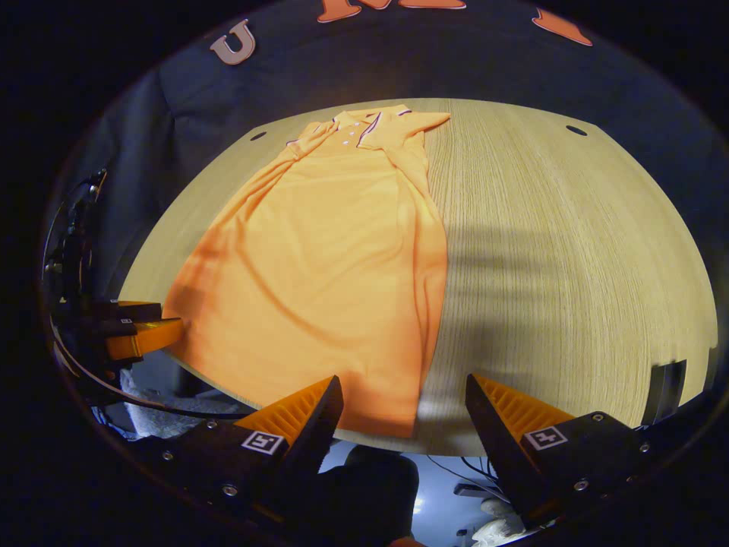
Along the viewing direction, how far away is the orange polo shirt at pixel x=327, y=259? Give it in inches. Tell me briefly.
Close to 8.3 in.
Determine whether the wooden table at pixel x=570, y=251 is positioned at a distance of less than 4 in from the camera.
No
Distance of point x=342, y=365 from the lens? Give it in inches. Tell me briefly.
About 6.1 in.
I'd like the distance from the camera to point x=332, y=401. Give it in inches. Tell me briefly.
Roughly 4.7 in from the viewpoint.
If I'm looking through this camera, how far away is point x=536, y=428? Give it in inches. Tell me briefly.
Approximately 2.4 in.
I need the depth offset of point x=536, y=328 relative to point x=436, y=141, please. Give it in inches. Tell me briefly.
Roughly -6.4 in.
